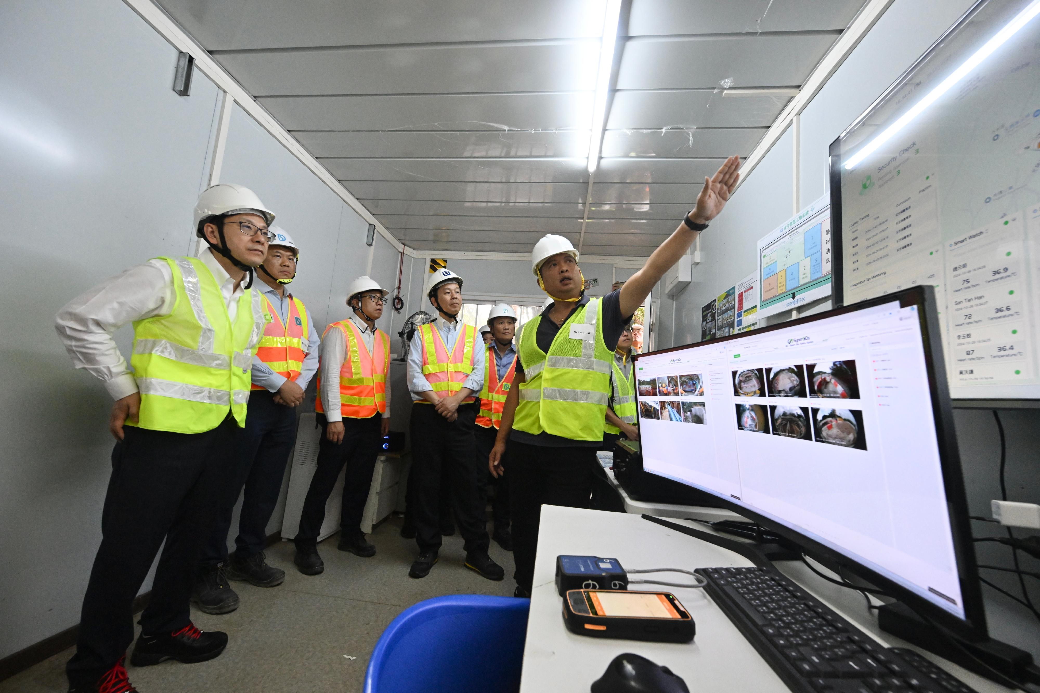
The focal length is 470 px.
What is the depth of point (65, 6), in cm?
142.0
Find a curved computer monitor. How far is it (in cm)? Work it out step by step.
Pixel: (828, 443)
Edges: (666, 349), (972, 542)
Apparent span = √((972 − 666)² + (542 − 349)²) = 362 px
Real span ≈ 56.6 cm
Depth = focal length × real span ÷ apparent span = 470 × 56.6 ÷ 362 = 73.5 cm
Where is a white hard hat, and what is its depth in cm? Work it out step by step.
Pixel: (229, 204)
Edges: (196, 204), (273, 212)
Apparent span = √((273 − 196)² + (212 − 204)²) = 77 px
Real span ≈ 25.0 cm
Depth = focal length × real span ÷ apparent span = 470 × 25.0 ÷ 77 = 152.6 cm
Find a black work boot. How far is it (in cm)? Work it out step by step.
Pixel: (179, 646)
Edges: (133, 653), (227, 640)
Apparent span = √((227 − 133)² + (653 − 640)²) = 95 px
Real span ≈ 28.9 cm
Depth = focal length × real span ÷ apparent span = 470 × 28.9 ÷ 95 = 143.0 cm
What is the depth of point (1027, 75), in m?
0.831
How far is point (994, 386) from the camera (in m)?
0.842
